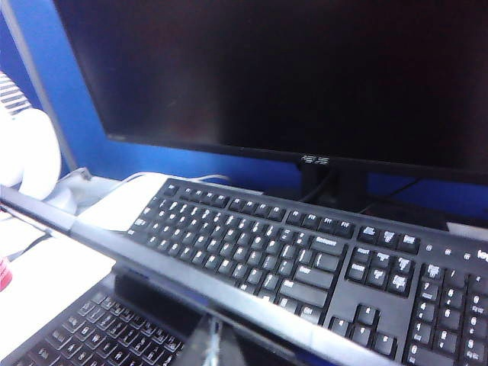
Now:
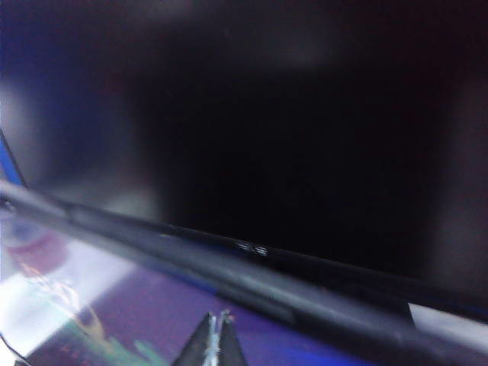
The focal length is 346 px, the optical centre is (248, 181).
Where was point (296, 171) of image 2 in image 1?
[362, 81]
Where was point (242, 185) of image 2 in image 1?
[310, 101]
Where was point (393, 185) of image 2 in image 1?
[446, 84]
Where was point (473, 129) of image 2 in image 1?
out of view
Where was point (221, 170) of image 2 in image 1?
[293, 89]
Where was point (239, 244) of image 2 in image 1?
[304, 157]
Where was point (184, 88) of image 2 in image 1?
[266, 15]
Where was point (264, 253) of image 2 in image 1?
[325, 162]
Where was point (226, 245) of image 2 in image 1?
[291, 160]
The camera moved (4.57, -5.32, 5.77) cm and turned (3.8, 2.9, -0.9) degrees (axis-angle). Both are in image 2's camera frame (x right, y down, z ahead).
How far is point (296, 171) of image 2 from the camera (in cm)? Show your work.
Match in image 1: (362, 81)
Lens distortion: small
Without the rotation = (362, 81) rotated by (-3.8, -2.9, 0.9) degrees = (343, 108)
Disparity in y = 108 − 171 = -63 px
Pixels from centre = 108 − 181 = -73 px
Depth = (focal length × move down − pixels from centre × move ahead) ÷ disparity = (346 × (-5.32) − (-73) × 5.77) ÷ (-63) = (-1840.72 − (-421.21)) ÷ (-63) = -1419.51 ÷ (-63) = 22.5 cm
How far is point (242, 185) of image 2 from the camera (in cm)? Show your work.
Match in image 1: (310, 101)
Lens distortion: small
Without the rotation = (310, 101) rotated by (-3.8, -2.9, 0.9) degrees = (292, 126)
Disparity in y = 126 − 185 = -59 px
Pixels from centre = 126 − 181 = -55 px
Depth = (focal length × move down − pixels from centre × move ahead) ÷ disparity = (346 × (-5.32) − (-55) × 5.77) ÷ (-59) = (-1840.72 − (-317.35)) ÷ (-59) = -1523.37 ÷ (-59) = 25.8 cm
